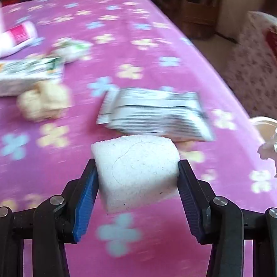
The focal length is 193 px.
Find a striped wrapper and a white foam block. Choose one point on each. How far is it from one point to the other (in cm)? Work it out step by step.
Striped wrapper: pixel (156, 114), depth ≈ 21.7 cm
White foam block: pixel (137, 174), depth ≈ 10.5 cm
Offset across the image ≈ 4.1 cm
Depth offset = 21.7 − 10.5 = 11.2 cm
Distance = √(offset across the image² + depth offset²) = √(4.1² + 11.2²) = 11.9 cm
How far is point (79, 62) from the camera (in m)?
0.305
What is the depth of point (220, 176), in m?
0.208
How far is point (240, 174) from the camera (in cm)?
21.3
